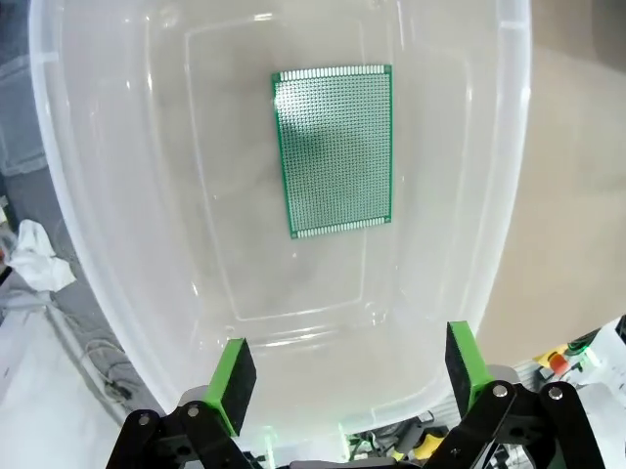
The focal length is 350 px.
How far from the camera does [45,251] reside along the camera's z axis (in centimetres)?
114.6

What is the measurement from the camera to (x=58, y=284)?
1.229m

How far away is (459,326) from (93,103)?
0.191 meters

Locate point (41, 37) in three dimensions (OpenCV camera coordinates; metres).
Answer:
(-0.101, -0.075, 0.087)

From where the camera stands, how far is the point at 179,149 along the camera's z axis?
0.221 m

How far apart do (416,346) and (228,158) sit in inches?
8.30

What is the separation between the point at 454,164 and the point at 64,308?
169.4 cm

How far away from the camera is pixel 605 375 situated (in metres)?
0.649

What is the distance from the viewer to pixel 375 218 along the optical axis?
275 millimetres

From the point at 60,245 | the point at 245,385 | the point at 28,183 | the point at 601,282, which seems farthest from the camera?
the point at 60,245

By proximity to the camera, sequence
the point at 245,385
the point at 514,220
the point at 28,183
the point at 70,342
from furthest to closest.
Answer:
the point at 70,342
the point at 28,183
the point at 514,220
the point at 245,385

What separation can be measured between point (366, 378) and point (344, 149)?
189mm

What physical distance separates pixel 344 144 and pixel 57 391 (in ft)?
5.377

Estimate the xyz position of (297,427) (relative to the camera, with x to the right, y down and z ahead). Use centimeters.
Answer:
(-1.2, 14.6, 24.9)

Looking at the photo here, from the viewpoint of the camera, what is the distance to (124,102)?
18.4 centimetres

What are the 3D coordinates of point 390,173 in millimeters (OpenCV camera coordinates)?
(58, -49, 258)

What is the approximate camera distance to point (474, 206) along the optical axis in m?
0.189

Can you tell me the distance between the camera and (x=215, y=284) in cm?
27.9

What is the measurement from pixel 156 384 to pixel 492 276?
0.215 meters

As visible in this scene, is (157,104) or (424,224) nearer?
(157,104)

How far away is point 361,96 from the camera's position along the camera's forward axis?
225 mm

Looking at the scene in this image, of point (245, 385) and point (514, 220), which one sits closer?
point (245, 385)

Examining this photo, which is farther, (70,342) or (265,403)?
(70,342)
